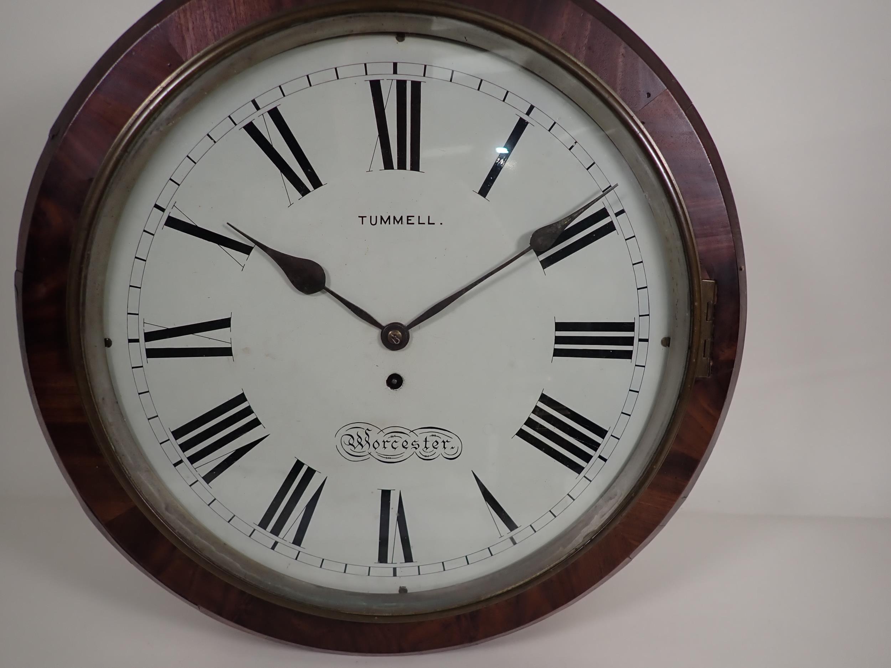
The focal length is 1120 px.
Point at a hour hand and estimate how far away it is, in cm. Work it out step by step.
Location: (307, 276)
Edge pixels: (226, 223), (383, 328)
Apparent span = √((383 - 226)² + (328 - 223)²) = 189 px
Physical span ≈ 9.9 cm
Depth = focal length × physical span / apparent span = 1120 × 9.9 / 189 = 58.7 cm
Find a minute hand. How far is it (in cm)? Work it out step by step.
Location: (535, 244)
Edge pixels: (405, 328), (617, 185)
Apparent span = √((617 - 405)² + (328 - 185)²) = 256 px
Physical span ≈ 13.5 cm
Depth = focal length × physical span / apparent span = 1120 × 13.5 / 256 = 59.1 cm
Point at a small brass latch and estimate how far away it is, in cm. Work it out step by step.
Location: (706, 329)
Edge pixels: (703, 377), (710, 280)
Apparent span = √((710 - 703)² + (377 - 280)²) = 97 px
Physical span ≈ 5.0 cm
Depth = focal length × physical span / apparent span = 1120 × 5.0 / 97 = 57.7 cm
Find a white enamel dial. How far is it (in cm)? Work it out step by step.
Location: (393, 252)
Edge pixels: (108, 274), (678, 359)
Apparent span = √((678 - 108)² + (359 - 274)²) = 576 px
Physical span ≈ 30.8 cm
Depth = focal length × physical span / apparent span = 1120 × 30.8 / 576 = 59.9 cm
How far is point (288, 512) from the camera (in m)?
0.606
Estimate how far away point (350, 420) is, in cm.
60.4
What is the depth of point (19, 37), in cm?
74.4
